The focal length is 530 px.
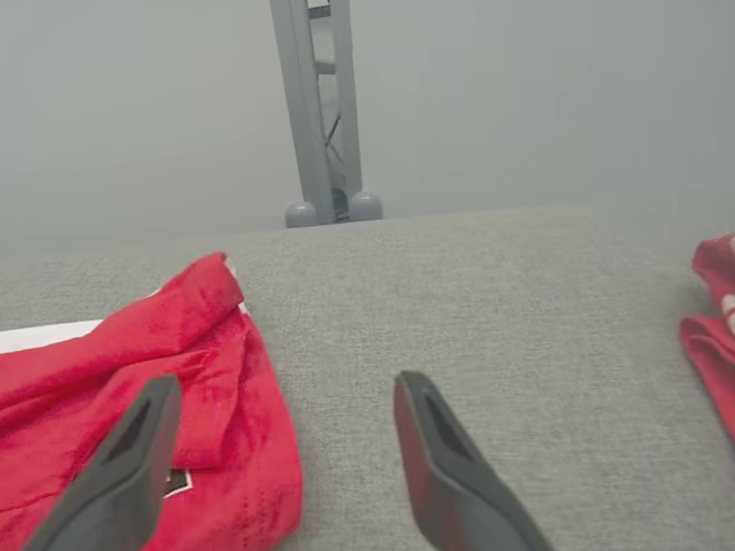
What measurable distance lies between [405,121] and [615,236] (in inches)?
13.53

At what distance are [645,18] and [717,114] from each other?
125 millimetres

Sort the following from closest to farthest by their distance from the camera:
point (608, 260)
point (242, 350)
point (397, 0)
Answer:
point (242, 350) < point (608, 260) < point (397, 0)

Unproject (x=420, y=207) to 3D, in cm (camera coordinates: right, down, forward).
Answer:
(5.7, -7.7, 64.1)

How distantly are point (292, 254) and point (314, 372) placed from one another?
4.48 inches

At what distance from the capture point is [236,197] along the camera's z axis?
60.8cm

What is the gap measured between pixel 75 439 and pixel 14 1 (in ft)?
1.699

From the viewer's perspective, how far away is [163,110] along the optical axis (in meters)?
0.556

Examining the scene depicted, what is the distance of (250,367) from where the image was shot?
0.203 meters

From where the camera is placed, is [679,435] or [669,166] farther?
[669,166]

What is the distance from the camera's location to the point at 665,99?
0.581 meters

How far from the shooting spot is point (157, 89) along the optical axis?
546mm

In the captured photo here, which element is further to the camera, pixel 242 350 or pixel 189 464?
pixel 242 350

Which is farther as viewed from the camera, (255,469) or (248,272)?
(248,272)

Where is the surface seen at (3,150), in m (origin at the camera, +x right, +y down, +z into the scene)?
(-0.410, -0.146, 0.560)

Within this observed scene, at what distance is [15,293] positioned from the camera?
314mm

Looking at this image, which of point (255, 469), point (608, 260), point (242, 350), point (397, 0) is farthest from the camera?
point (397, 0)

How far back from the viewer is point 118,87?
54.1 centimetres

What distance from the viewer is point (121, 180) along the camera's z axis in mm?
588

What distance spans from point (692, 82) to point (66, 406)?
0.615 m

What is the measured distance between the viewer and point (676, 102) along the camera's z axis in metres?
0.583

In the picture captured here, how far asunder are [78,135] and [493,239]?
0.481 m

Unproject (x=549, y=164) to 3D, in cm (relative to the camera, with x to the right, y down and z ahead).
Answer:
(18.8, -11.5, 61.6)
